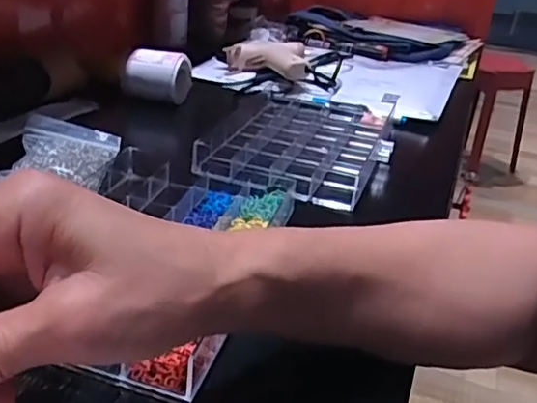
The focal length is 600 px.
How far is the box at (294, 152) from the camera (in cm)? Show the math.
Opposite edges: (192, 149), (380, 149)
Physical span ≈ 17.9 cm
Span in the image = 380 - 192 = 188 px
Depth = focal length · physical span / span in the image = 600 · 17.9 / 188 = 57.1 cm
